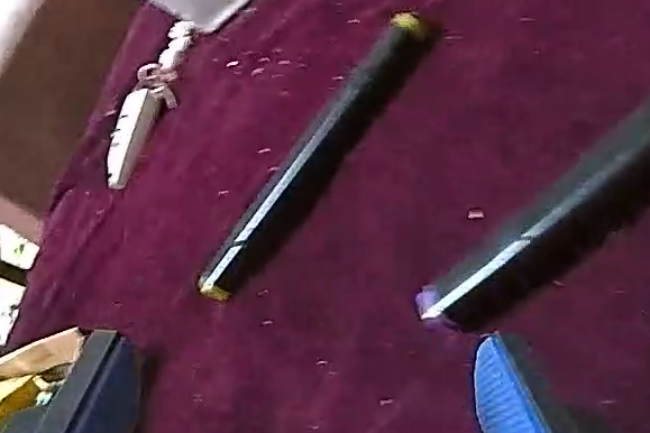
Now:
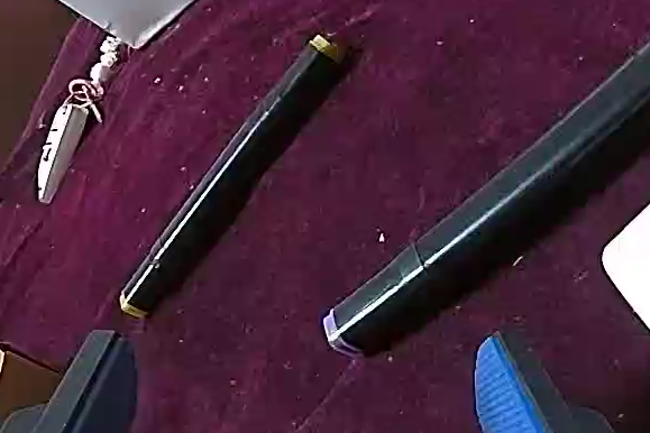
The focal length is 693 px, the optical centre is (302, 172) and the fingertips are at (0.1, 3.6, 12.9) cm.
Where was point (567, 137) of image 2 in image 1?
out of view
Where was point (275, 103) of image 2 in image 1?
[360, 83]
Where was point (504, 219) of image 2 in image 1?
[603, 191]
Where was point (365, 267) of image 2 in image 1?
[460, 243]
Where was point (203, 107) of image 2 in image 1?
[283, 88]
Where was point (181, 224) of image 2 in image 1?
[264, 206]
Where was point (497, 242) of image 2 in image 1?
[596, 215]
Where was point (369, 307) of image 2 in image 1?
[468, 283]
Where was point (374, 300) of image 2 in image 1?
[472, 275]
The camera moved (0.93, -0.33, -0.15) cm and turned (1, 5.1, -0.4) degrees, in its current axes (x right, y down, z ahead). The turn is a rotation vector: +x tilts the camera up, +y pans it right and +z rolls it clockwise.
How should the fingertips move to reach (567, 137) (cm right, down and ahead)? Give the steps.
Same point in image 1: out of view, so can't triangulate
Estimated depth ≈ 15.3 cm
Right of the camera ≈ 6.2 cm
Down from the camera ≈ -0.8 cm
From the fingertips = (right, down, depth) - fingertips = (6.2, -0.8, 15.3) - (0.1, 3.6, 12.9) = (6.1, -4.4, 2.4) cm
Between the fingers? no
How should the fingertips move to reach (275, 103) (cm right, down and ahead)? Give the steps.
Same point in image 1: (360, 83)
Lens distortion: small
With the camera's turn undone = (360, 83) rotated by (-1, -5.1, 0.4) degrees = (299, 96)
Shift in x = 299 - 275 = 24 px
Pixels from centre = 299 - 302 = -3 px
Depth = (focal length * move right - pixels from centre * move ahead) / shift = (693 * 0.93 - (-3) * (-0.15)) / 24 = (644.49 - 0.45) / 24 = 644.04 / 24 = 26.8 cm
Right of the camera = (x - centre x) * depth / focal length = (275 - 302) * 26.8 / 693 = -1.0 cm
Down from the camera = (y - centre y) * depth / focal length = (103 - 172) * 26.8 / 693 = -2.7 cm
From the fingertips = (right, down, depth) - fingertips = (-1.0, -2.7, 26.8) - (0.1, 3.6, 12.9) = (-1.1, -6.3, 13.9) cm
Between the fingers? no
